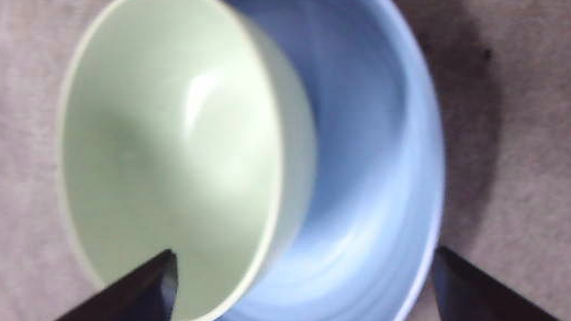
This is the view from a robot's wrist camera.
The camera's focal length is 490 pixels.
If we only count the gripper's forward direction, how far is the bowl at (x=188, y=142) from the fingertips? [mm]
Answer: 143 mm
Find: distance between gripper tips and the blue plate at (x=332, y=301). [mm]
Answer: 102 mm
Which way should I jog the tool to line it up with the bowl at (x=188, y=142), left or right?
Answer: left
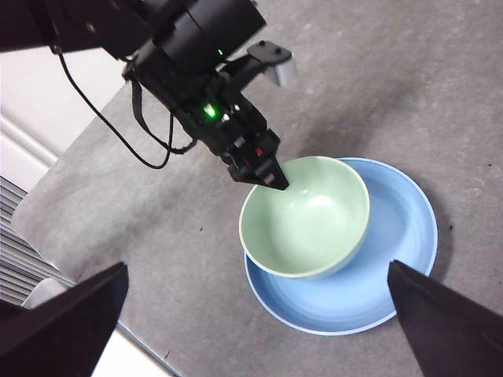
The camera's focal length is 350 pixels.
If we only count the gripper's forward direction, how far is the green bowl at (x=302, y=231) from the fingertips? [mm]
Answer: 245 mm
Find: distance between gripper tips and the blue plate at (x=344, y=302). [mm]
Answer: 250 mm
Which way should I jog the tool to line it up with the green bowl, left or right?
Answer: right
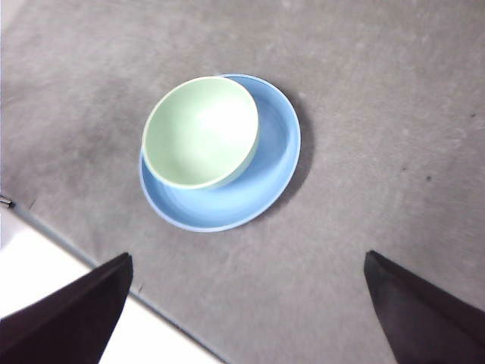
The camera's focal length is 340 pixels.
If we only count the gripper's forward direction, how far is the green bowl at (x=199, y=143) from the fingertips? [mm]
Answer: 304 mm
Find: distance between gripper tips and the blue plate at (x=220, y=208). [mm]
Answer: 268 mm
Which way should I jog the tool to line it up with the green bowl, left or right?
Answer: left
